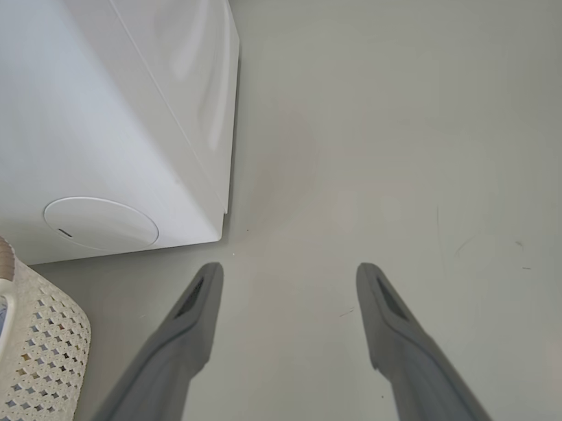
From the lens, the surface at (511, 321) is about 282 millimetres away.
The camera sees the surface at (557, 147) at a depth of 361 millimetres.
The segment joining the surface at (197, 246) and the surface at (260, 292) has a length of 99 millimetres.
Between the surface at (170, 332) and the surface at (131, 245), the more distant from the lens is the surface at (131, 245).
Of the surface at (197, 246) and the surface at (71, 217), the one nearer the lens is the surface at (71, 217).
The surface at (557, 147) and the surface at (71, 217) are 509 millimetres apart.
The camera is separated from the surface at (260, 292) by 343 millimetres.
